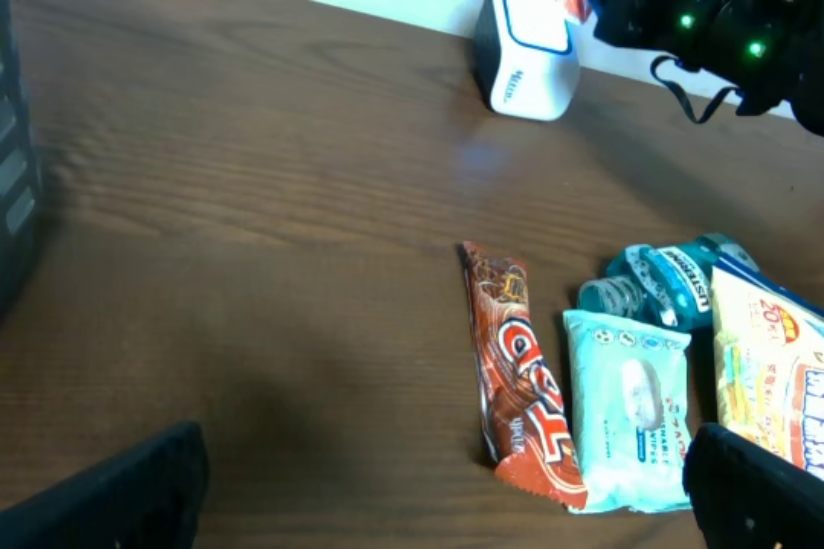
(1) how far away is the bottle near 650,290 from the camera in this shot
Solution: 34.3 centimetres
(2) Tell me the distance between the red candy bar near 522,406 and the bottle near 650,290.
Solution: 14.0 centimetres
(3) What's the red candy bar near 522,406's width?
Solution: 4.1 centimetres
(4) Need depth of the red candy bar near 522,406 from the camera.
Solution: 26.8 centimetres
